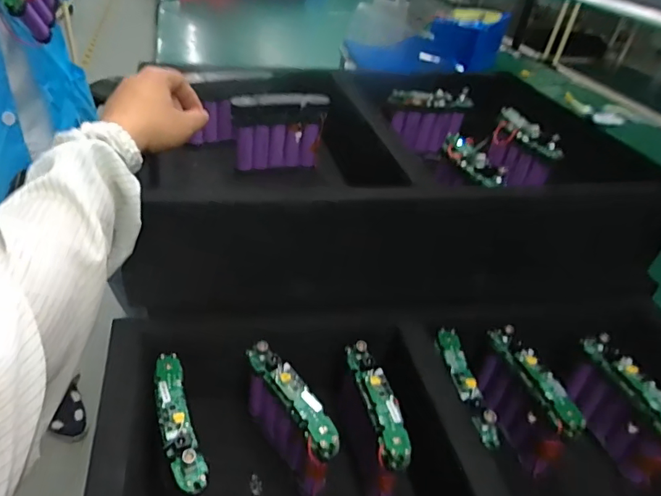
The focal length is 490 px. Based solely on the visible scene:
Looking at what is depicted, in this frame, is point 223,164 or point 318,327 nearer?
point 318,327

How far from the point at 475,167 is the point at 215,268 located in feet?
0.946

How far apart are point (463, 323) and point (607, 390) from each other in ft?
0.454

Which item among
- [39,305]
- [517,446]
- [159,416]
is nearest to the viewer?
[39,305]

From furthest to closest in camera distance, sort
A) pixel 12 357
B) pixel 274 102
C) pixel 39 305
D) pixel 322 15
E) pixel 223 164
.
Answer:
pixel 322 15 > pixel 223 164 > pixel 274 102 > pixel 39 305 > pixel 12 357

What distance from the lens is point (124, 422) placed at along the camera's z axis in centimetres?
34.0

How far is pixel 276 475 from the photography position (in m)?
0.431

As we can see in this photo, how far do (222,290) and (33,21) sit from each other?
433 millimetres

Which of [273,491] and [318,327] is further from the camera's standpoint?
[318,327]

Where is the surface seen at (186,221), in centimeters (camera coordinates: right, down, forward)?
(-13.3, -2.4, 43.6)

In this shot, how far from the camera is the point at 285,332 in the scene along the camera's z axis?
0.484 metres

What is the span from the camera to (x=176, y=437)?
34.7cm

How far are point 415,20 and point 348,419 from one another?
1.016m

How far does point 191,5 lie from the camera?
1956mm

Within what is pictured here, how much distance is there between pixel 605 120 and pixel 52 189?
1277mm

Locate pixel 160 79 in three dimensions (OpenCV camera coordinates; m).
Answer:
(-0.160, -0.157, 0.443)

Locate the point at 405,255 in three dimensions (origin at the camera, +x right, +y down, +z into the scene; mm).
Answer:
(72, 7, 490)

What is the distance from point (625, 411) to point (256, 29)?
183.3 cm

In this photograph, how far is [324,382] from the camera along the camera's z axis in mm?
479

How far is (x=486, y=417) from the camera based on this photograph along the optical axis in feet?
1.334

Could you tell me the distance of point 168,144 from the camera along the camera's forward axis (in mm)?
438

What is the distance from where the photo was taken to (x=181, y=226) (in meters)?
0.435
